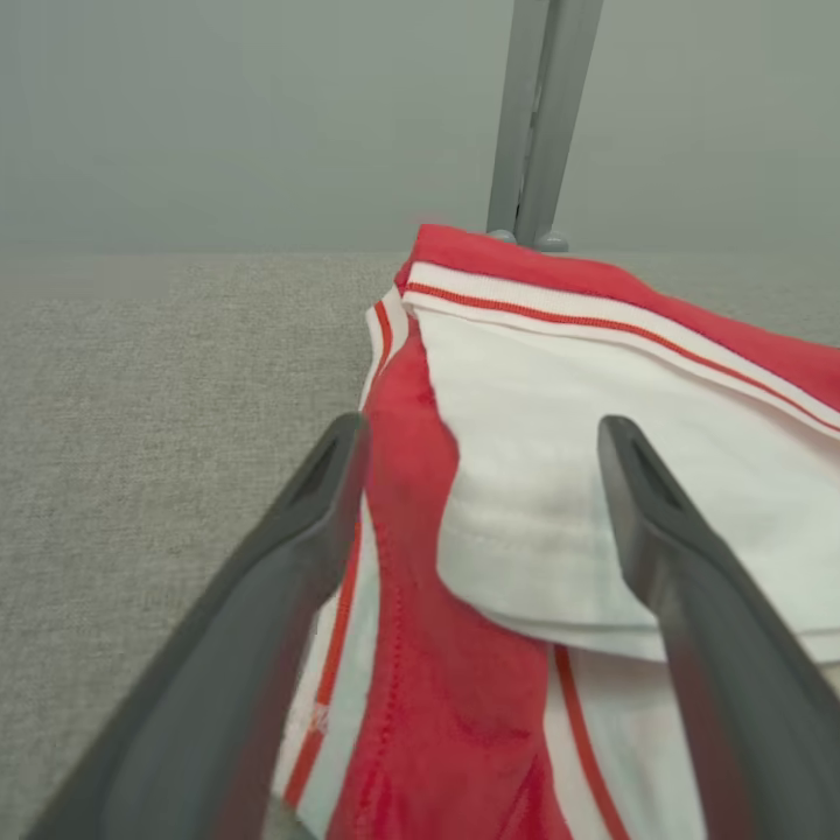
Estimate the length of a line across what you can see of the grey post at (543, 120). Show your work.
Physical size ~ 7.4 cm
Endpoints: (500, 114), (574, 125)
Size in pixels = sqrt((574 - 500)**2 + (125 - 114)**2) = 75 px
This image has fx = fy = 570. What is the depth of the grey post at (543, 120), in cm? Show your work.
Depth = focal length * physical size / size in pixels = 570 * 7.4 / 75 = 56.2 cm
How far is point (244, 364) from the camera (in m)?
0.209
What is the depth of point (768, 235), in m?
0.676
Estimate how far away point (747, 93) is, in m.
0.560
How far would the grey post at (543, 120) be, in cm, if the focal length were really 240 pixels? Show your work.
Depth = focal length * physical size / size in pixels = 240 * 7.4 / 75 = 23.7 cm
